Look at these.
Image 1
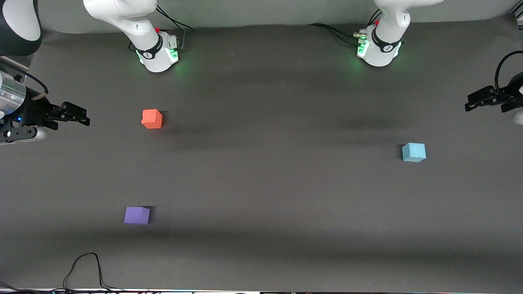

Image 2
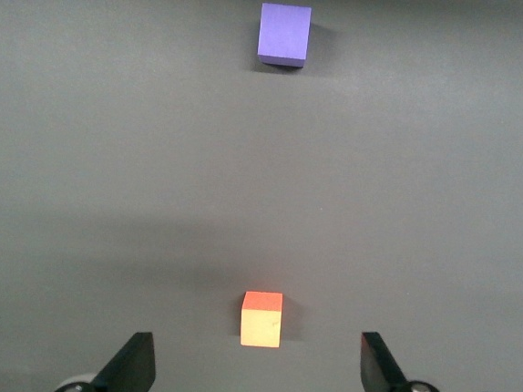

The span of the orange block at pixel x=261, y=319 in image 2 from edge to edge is 0.06 m.
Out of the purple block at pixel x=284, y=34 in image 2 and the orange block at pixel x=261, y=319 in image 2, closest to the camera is the purple block.
